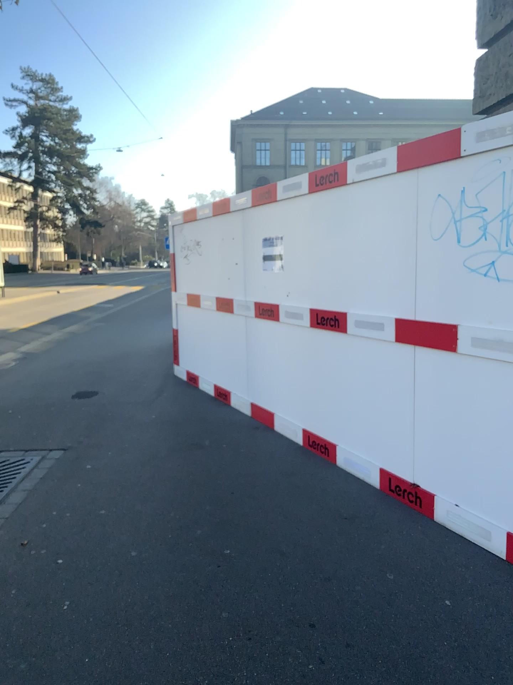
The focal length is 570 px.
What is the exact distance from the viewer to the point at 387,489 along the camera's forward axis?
142 inches

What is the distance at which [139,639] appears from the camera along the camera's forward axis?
2.30 m

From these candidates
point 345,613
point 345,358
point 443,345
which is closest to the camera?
point 345,613

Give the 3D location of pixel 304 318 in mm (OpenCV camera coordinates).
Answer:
(386, -130, 4488)

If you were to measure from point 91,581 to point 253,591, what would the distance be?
2.59 ft

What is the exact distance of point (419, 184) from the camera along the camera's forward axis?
10.4 ft

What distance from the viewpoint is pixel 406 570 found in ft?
8.96

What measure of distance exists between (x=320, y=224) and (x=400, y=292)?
1.01 metres

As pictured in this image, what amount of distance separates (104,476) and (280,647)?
7.15 ft

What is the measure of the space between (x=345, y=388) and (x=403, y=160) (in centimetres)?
160

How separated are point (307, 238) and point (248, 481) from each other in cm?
186

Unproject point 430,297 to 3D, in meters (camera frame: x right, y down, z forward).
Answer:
(0.98, -0.21, 3.19)

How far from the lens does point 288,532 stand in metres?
3.14

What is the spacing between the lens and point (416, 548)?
2928 millimetres

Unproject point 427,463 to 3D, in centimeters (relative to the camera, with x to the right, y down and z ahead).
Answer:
(100, 74, 331)

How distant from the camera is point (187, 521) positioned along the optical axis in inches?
130

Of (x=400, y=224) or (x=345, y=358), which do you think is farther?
(x=345, y=358)

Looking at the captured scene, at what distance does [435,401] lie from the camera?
10.5 ft

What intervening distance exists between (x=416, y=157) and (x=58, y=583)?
2860mm

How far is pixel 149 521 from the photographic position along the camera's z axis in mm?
3320

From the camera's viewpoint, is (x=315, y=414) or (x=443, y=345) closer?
(x=443, y=345)

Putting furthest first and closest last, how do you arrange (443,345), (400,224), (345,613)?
(400,224) > (443,345) > (345,613)
